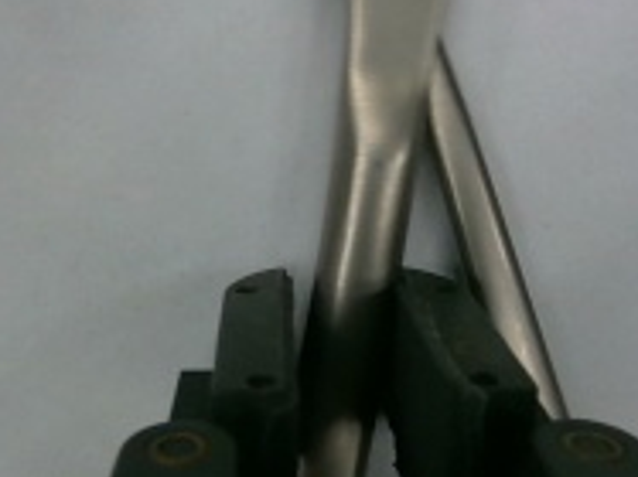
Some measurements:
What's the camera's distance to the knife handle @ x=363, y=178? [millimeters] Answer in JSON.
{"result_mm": 96}
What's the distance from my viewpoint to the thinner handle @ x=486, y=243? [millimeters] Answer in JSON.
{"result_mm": 107}
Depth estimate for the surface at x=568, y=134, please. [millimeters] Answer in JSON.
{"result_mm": 108}
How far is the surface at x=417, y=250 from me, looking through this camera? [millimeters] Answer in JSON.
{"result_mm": 97}
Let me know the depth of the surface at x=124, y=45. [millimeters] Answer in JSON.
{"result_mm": 105}
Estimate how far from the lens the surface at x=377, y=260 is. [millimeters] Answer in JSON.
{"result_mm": 92}
